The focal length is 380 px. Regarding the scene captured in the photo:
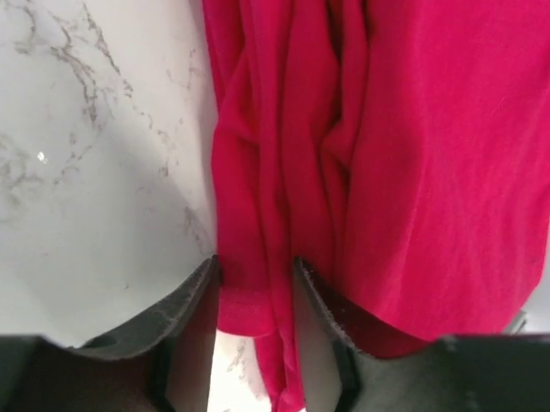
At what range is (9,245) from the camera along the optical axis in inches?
4.16

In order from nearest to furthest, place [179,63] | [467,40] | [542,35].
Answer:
[179,63] < [467,40] < [542,35]

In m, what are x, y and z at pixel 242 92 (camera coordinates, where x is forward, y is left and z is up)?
(0.128, 0.011, 0.038)

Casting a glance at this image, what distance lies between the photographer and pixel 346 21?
11.9 centimetres

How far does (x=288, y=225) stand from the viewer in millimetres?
143

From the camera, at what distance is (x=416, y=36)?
12.2 cm

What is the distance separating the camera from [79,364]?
4.1 centimetres

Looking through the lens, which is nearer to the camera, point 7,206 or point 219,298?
point 7,206

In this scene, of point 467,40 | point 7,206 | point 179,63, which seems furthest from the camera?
point 467,40

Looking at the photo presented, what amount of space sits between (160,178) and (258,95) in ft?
0.143

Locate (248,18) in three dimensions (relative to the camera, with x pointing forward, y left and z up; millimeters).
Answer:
(121, 8, 59)

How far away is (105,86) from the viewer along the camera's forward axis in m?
0.114

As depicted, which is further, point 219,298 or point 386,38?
point 219,298

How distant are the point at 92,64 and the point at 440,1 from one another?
4.48 inches

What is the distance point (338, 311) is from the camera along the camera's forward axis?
93 mm

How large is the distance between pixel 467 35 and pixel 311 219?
0.298 ft

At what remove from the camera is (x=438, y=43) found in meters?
0.137

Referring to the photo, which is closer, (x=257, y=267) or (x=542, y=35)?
(x=257, y=267)

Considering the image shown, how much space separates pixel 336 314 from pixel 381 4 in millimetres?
92

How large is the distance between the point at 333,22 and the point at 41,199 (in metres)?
0.104

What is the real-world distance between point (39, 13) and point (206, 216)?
0.081m

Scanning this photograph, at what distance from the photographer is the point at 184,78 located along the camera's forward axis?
12.9 cm

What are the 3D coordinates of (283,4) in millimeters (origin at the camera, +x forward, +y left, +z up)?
(118, -3, 62)
